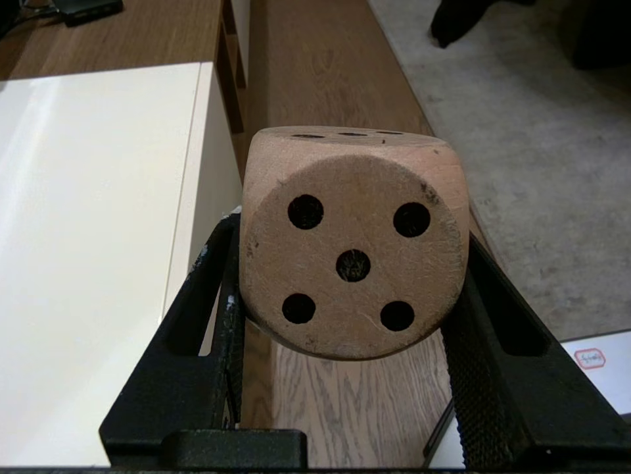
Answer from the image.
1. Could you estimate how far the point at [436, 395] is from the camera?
~0.73 m.
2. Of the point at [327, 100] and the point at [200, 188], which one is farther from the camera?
The point at [327, 100].
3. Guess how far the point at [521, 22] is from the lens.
~1.44 m.
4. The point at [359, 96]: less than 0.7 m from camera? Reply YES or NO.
NO.
